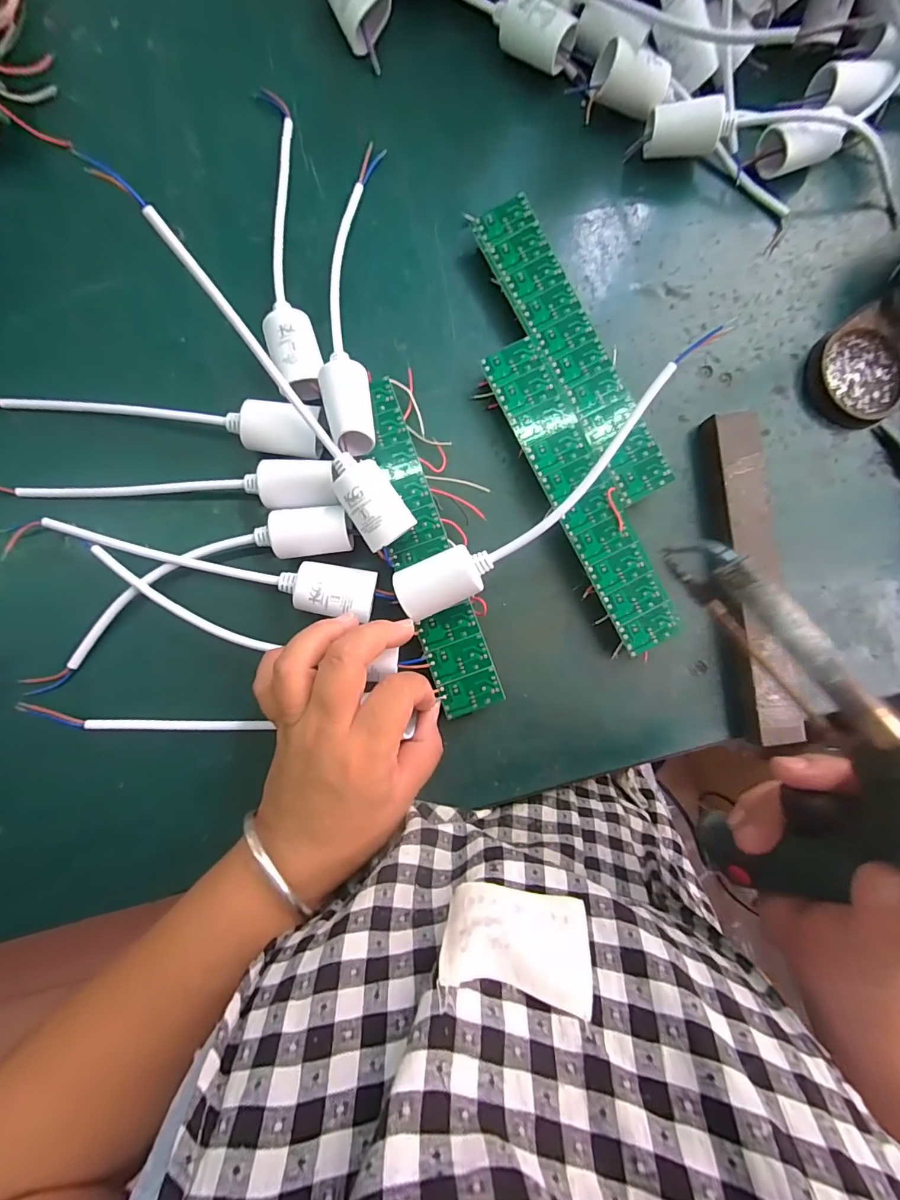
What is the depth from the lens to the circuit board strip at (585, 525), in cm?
29.2
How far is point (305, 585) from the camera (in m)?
0.251
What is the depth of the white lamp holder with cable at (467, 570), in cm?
26.0
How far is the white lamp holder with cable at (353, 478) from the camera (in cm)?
23.6
